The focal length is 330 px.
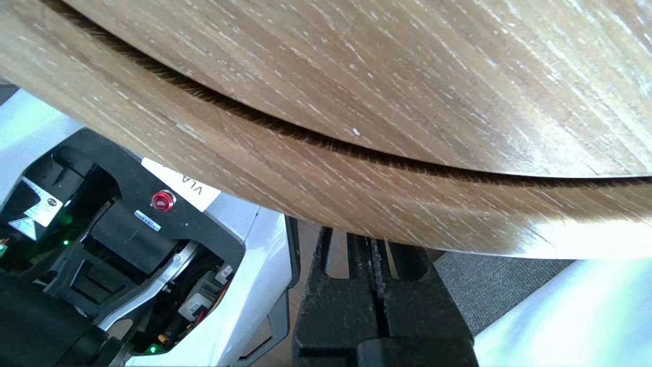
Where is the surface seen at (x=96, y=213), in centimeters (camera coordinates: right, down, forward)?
(-38.2, 4.9, 54.5)

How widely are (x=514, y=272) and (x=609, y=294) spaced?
0.128m

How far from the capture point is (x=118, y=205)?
0.538m

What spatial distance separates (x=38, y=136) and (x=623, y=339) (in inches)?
28.02

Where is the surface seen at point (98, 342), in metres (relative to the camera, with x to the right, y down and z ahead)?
(-0.234, 0.164, 0.336)

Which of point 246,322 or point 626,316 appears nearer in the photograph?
point 626,316

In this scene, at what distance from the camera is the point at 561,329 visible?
377 mm

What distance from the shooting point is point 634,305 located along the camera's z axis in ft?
1.097

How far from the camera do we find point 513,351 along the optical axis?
405 mm

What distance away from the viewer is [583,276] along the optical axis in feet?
1.279

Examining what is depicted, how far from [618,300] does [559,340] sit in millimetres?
75

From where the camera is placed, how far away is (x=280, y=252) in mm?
524

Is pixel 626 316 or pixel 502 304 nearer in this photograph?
pixel 626 316

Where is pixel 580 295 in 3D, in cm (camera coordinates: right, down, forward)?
(29.7, 13.1, 37.9)

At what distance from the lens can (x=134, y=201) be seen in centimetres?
47.8

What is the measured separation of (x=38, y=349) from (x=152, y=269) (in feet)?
0.925

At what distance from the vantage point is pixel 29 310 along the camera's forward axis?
31.6cm

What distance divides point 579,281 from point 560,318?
51 millimetres

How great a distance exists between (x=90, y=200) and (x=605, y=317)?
71.7 cm

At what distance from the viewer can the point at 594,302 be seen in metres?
0.365
